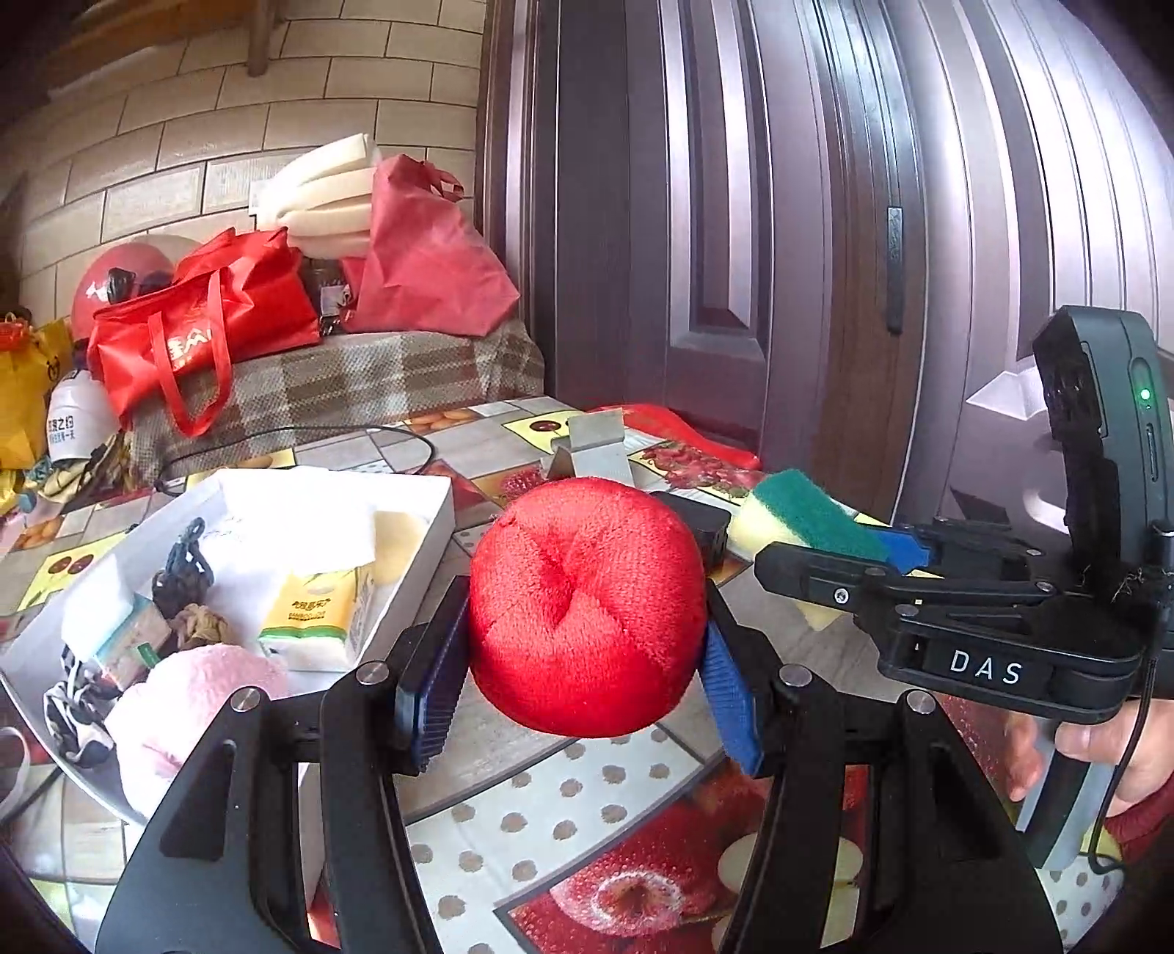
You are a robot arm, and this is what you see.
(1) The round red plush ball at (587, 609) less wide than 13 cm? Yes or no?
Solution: yes
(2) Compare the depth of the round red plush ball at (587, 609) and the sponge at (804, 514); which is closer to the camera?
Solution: round red plush ball
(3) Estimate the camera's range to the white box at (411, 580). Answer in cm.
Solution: 22.9
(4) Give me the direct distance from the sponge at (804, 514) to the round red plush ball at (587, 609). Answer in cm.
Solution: 11.0
